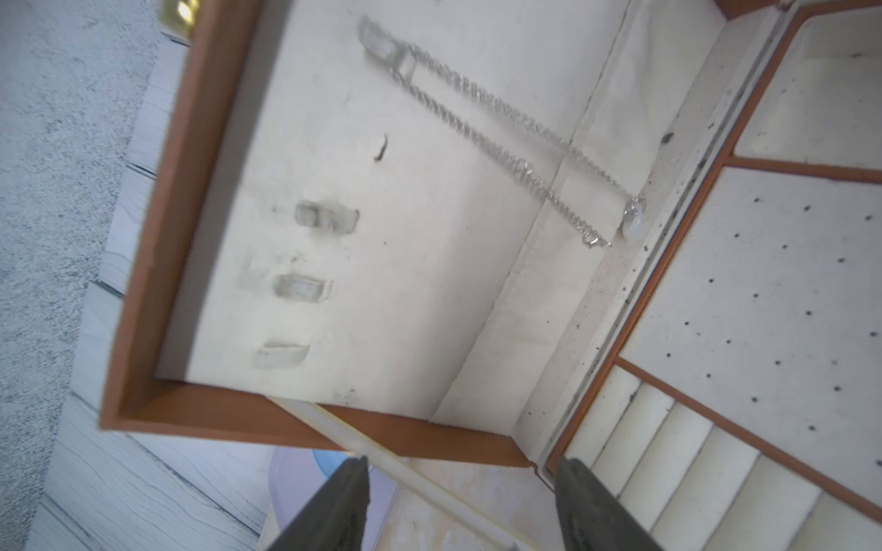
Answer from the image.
(1) What is the current distance between the fingertips and the small pendant at <633, 214>?
A) 2.8 centimetres B) 6.0 centimetres C) 1.3 centimetres D) 12.9 centimetres
Solution: D
(2) What is the current distance between the fingertips and the cream lid at <420, 268>?
A) 3.7 centimetres B) 6.6 centimetres
Solution: B
